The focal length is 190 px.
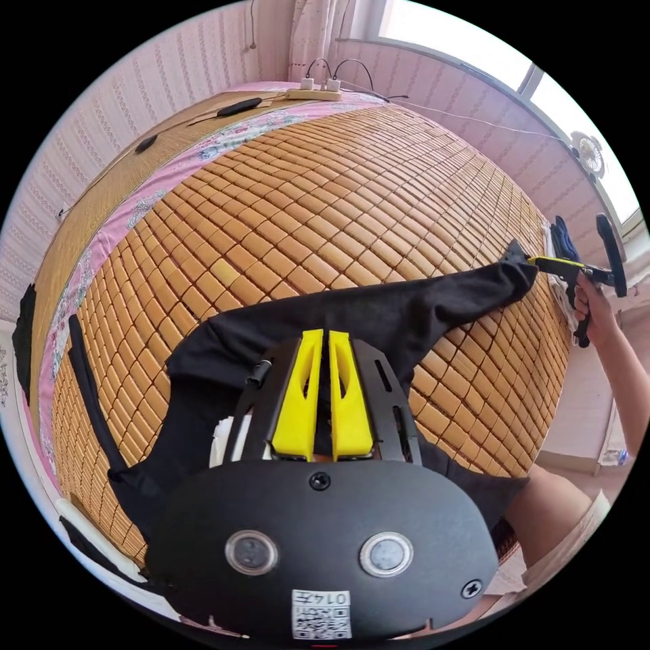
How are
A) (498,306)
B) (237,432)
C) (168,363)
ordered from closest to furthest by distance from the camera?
(237,432), (168,363), (498,306)

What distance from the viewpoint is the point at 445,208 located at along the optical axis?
0.730 feet

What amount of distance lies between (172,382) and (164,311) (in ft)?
0.258

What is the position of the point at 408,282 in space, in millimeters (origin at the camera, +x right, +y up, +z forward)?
(82, 51, 181)

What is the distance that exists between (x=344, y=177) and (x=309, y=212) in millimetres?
93

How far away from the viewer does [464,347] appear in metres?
0.177

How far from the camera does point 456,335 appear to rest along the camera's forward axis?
17.9 centimetres

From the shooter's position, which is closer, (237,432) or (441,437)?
(237,432)

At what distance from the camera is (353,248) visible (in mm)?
192

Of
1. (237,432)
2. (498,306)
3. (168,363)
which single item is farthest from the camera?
(498,306)

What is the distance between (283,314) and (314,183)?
0.627ft

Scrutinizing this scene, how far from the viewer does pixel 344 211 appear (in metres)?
0.202

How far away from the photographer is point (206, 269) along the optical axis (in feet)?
0.570

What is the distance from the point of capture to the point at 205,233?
183 millimetres

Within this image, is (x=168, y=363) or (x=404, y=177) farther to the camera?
(x=404, y=177)

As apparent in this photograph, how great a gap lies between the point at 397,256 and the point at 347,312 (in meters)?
0.092

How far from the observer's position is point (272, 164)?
0.711 ft

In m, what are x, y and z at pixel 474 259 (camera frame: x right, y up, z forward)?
(0.204, 0.101, 0.206)

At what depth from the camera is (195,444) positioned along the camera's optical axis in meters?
0.136

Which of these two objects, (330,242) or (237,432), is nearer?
(237,432)

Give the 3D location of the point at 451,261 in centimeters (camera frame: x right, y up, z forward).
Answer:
(15.6, 8.9, 20.0)

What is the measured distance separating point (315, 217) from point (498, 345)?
27.6 centimetres
